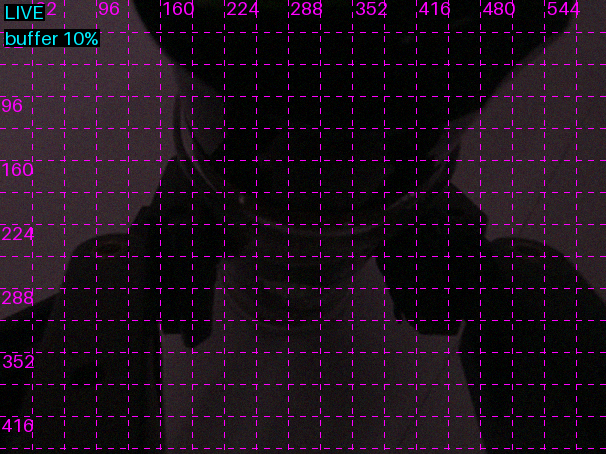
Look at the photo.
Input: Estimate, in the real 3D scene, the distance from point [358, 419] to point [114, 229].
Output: approx. 9.4 cm
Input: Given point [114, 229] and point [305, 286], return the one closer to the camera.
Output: point [305, 286]
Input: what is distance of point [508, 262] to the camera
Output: approx. 6.3 cm
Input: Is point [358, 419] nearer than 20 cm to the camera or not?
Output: yes
